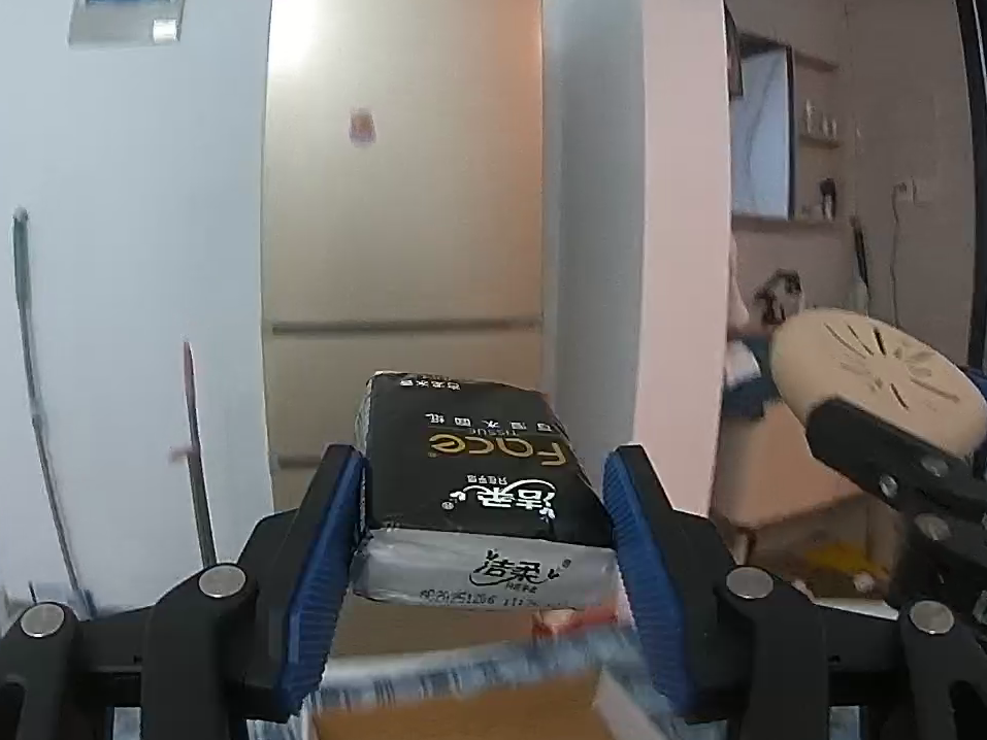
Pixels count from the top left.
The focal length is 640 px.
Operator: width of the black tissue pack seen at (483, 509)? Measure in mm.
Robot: Approx. 42 mm
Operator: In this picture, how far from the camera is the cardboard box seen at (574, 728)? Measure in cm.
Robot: Approx. 42.0 cm
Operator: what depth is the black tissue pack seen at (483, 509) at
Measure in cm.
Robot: Approx. 10.4 cm
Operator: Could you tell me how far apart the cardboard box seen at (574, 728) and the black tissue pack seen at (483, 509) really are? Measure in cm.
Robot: Approx. 44.9 cm
